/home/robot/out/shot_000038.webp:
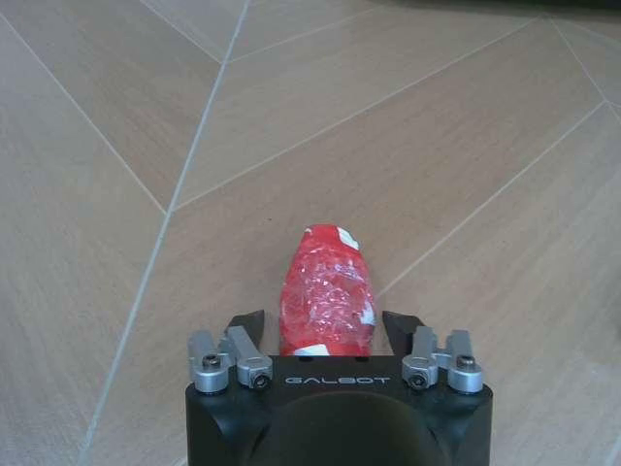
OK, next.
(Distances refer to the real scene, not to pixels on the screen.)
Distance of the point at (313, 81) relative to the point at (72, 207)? 8.6 inches
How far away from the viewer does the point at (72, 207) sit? 9.8 inches
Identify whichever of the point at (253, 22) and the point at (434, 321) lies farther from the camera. the point at (253, 22)
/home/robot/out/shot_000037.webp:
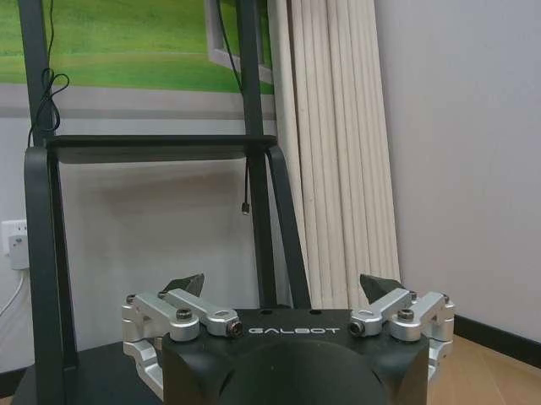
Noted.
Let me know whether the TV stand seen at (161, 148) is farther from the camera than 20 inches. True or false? true
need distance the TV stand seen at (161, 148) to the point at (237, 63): 18.3 inches
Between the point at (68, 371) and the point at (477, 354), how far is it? 39.5 inches
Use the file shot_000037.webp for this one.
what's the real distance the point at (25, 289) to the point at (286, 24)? 39.3 inches
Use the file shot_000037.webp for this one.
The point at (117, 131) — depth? 35.6 inches
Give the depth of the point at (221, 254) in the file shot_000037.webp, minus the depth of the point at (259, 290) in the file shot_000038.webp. 31.5 inches
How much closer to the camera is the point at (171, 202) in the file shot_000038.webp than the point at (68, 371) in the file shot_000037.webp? 18.9 inches
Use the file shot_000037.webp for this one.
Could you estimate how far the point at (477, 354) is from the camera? 33.8 inches
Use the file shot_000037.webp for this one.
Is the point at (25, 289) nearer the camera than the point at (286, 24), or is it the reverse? the point at (25, 289)
